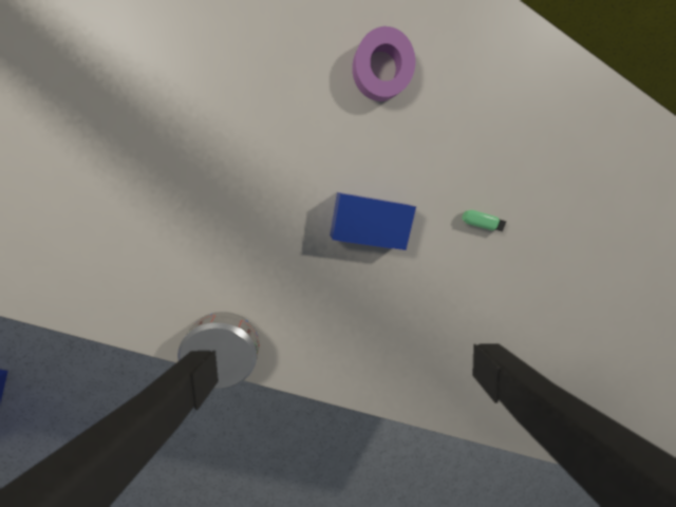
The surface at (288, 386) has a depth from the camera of 380 millimeters.
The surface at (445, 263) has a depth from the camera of 364 millimeters.
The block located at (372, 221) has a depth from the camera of 308 millimeters.
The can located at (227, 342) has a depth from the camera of 314 millimeters.
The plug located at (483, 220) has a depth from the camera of 340 millimeters.
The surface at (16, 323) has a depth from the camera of 1181 millimeters.
